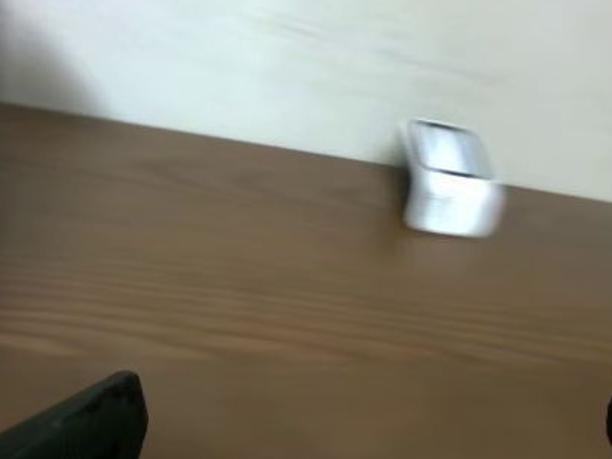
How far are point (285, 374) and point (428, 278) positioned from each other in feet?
0.609

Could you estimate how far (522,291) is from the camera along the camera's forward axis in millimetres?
461

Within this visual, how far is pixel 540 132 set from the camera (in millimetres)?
657

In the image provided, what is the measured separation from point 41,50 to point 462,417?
0.525 meters

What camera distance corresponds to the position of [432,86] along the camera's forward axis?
59.6cm

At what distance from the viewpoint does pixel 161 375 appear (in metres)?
0.302

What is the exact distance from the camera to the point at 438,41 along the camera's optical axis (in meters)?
0.566

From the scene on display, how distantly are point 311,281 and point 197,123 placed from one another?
275 mm

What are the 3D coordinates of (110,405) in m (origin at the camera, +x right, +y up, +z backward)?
(-0.035, -0.032, -0.094)

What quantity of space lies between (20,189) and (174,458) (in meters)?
0.277

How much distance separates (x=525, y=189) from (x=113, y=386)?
0.716 meters

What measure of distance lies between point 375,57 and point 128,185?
0.308 metres

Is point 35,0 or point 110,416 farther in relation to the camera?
point 35,0

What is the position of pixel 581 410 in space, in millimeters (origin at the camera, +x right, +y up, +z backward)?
(207, -137, -341)

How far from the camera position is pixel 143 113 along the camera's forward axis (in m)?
0.572

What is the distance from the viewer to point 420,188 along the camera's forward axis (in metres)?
0.491

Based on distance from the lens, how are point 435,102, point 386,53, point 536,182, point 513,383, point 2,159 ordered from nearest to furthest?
1. point 513,383
2. point 2,159
3. point 386,53
4. point 435,102
5. point 536,182

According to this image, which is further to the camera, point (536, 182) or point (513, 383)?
point (536, 182)

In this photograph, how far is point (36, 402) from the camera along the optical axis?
0.274m

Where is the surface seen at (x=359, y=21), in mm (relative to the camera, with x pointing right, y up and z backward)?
(61, 234, -543)

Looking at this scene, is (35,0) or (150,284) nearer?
(150,284)

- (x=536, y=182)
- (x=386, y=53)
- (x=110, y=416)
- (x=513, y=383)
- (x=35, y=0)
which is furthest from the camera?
(x=536, y=182)

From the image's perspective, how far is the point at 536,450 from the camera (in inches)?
11.90
